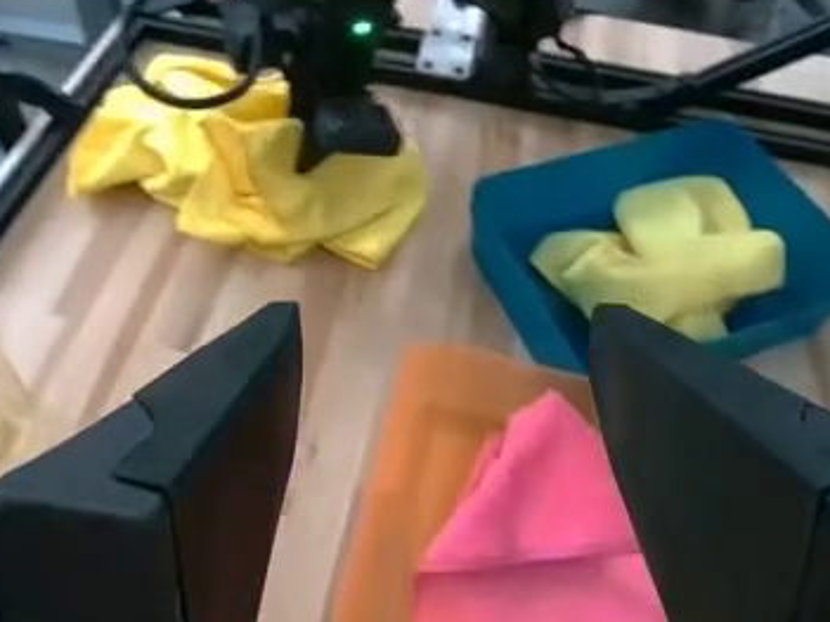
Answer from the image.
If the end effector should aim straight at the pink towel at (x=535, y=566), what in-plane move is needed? right by 2.9 inches; down by 11.2 inches
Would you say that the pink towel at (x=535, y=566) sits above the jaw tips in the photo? no
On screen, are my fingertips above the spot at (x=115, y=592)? yes
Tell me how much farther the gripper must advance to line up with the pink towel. approximately 9.6 inches
